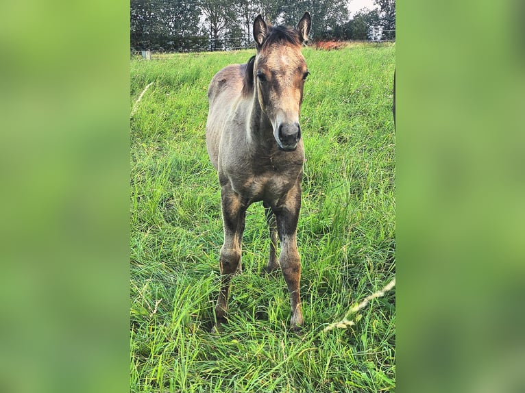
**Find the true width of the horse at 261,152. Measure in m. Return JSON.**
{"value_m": 0.38}

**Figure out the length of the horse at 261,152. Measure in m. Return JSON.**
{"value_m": 1.25}

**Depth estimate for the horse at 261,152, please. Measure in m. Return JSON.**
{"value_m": 2.02}

